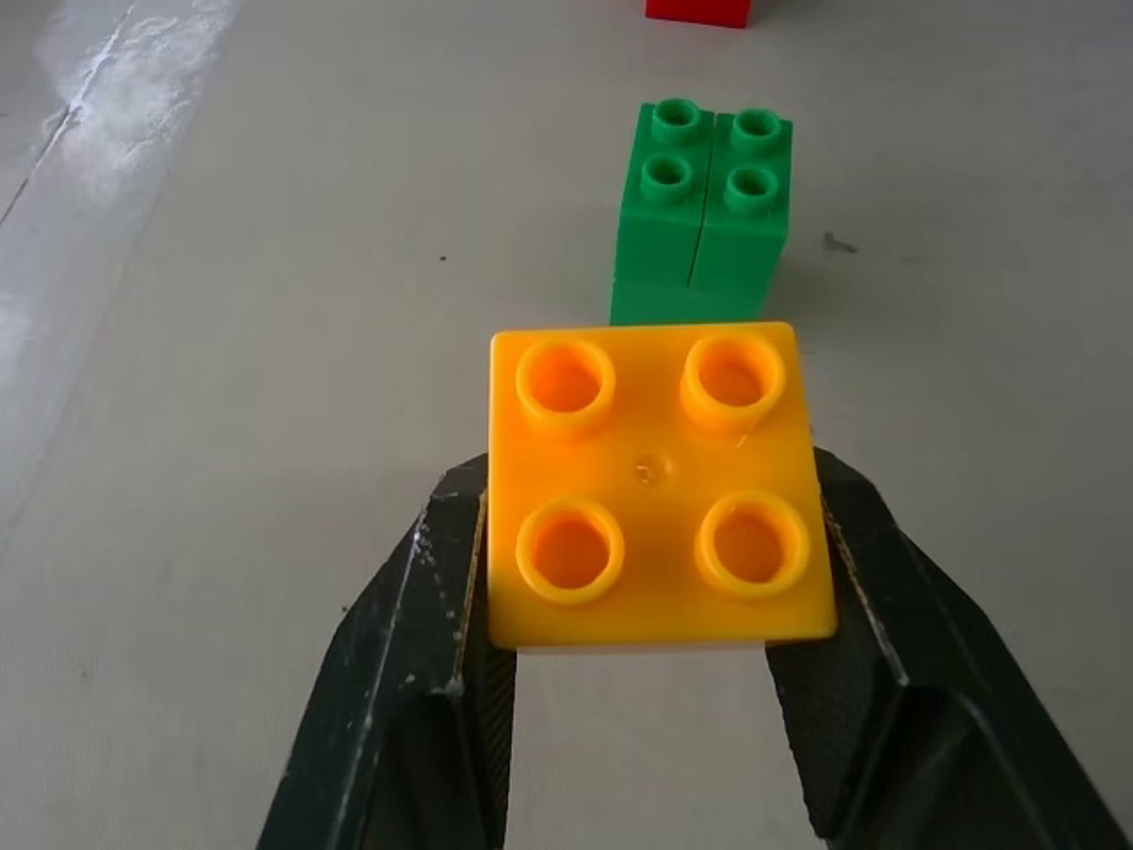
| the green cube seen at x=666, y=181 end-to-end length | 36 mm |
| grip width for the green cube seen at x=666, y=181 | 15 mm |
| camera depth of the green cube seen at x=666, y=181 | 135 mm |
